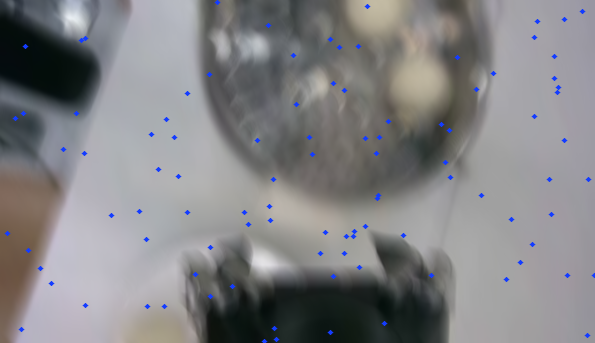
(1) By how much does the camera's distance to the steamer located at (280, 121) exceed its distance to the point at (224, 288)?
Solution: Approximately 18.3 cm.
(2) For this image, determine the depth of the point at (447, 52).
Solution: Close to 34.6 cm.
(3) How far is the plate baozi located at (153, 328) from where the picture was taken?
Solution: Maybe 42.9 cm.
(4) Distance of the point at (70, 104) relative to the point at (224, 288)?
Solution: That's roughly 95.7 cm.
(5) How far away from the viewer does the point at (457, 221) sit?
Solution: Roughly 54.7 cm.
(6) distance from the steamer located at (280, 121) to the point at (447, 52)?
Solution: 20.6 cm
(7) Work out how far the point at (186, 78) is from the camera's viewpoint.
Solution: The depth is 45.1 cm.
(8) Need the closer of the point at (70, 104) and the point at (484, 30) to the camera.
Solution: The point at (484, 30), by the look of it.
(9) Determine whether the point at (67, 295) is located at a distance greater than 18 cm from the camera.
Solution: yes
